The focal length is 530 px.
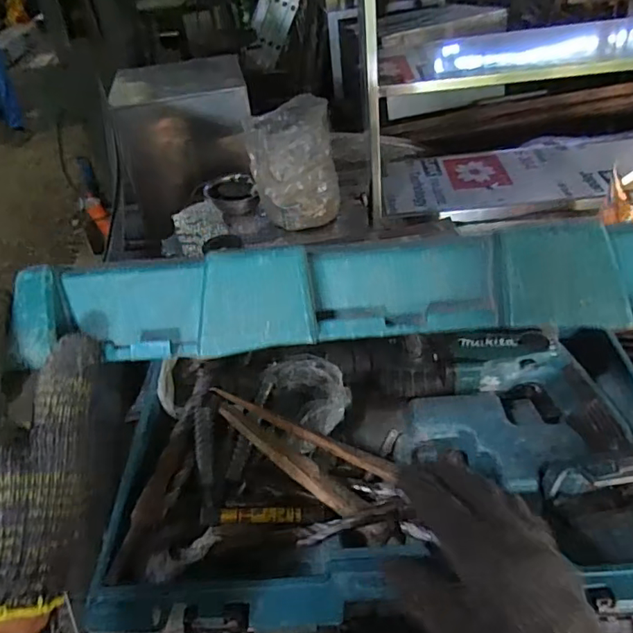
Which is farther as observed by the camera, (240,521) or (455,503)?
(240,521)

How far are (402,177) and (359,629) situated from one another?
3.446 ft

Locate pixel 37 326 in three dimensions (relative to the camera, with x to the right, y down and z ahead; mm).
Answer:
(-156, 6, 295)

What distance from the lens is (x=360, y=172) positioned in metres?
1.329

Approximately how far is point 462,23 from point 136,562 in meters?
1.917

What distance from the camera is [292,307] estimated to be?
288mm

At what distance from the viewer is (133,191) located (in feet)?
5.535

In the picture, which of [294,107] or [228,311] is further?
[294,107]

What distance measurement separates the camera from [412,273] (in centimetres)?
31.3

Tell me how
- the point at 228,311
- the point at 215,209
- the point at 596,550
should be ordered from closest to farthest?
the point at 228,311 < the point at 596,550 < the point at 215,209

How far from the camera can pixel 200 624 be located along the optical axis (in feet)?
1.246

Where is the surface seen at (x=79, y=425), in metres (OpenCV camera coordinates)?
(-0.125, 0.057, 0.278)

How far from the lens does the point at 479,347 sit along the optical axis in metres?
0.524

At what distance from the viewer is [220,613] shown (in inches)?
14.99

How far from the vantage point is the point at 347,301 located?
1.030 ft

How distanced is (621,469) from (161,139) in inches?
63.60

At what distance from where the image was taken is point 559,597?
11.22 inches

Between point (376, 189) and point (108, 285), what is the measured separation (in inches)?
33.76

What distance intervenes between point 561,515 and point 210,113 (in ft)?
4.894

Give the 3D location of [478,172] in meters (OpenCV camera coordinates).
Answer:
(0.384, -0.341, 1.257)

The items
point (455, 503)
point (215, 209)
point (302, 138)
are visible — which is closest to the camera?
point (455, 503)

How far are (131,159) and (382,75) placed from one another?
0.946 metres

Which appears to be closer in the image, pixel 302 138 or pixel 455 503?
pixel 455 503
